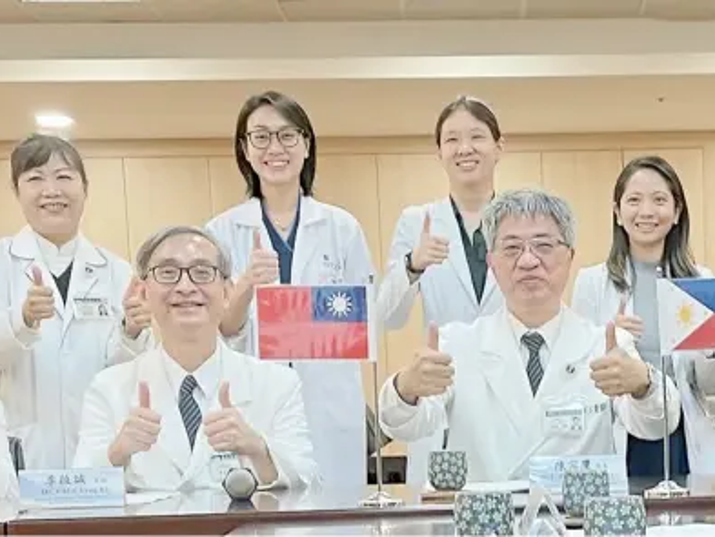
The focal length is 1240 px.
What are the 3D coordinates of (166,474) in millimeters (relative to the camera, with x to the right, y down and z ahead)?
(-374, 407, 2521)

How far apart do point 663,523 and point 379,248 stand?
5858mm

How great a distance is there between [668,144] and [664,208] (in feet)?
15.9

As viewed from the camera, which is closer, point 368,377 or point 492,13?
point 492,13

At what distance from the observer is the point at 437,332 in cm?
256

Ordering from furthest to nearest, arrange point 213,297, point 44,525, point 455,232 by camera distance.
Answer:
point 455,232 → point 213,297 → point 44,525

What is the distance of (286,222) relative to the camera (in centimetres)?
332

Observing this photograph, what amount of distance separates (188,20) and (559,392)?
380 centimetres

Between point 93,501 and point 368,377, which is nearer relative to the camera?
point 93,501

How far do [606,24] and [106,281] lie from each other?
344 cm

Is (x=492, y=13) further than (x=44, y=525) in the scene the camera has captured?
Yes

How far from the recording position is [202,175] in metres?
7.80

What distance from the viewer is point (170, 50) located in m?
6.01

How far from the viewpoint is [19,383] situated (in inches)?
125

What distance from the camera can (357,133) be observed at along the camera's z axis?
750 cm

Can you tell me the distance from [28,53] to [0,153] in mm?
1845

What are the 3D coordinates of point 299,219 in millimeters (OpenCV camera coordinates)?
(-151, -130, 3322)

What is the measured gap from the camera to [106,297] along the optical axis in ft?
10.4

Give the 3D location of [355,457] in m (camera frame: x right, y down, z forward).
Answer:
(0.00, 0.52, 3.45)

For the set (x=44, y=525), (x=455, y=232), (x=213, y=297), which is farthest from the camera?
(x=455, y=232)

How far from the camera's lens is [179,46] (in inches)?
236

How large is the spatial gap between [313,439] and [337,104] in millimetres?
3266

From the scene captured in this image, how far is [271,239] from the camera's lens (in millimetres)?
3303
